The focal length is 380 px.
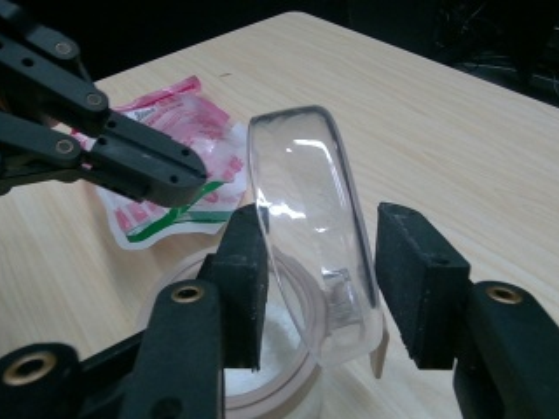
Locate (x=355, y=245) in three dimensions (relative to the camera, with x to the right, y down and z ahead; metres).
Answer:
(0.018, 0.008, 0.089)

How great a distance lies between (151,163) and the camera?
13.6 cm

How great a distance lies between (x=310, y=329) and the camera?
92mm

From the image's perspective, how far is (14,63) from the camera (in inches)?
5.08

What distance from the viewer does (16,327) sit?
264 mm

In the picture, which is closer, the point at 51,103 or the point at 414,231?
the point at 414,231

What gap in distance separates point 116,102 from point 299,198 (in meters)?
0.44

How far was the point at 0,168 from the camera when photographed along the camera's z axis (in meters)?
0.12

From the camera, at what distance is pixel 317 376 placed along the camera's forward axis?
151 millimetres

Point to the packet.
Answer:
(175, 131)

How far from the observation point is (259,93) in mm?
457

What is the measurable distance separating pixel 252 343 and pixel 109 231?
27.9 cm

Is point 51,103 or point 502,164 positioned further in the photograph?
point 502,164

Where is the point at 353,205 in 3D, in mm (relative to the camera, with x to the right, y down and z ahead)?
(18, -1, 90)

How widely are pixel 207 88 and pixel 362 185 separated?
249 millimetres

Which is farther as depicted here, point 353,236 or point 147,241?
point 147,241

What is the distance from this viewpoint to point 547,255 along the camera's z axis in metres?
0.28

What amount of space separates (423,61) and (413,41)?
1.12 meters
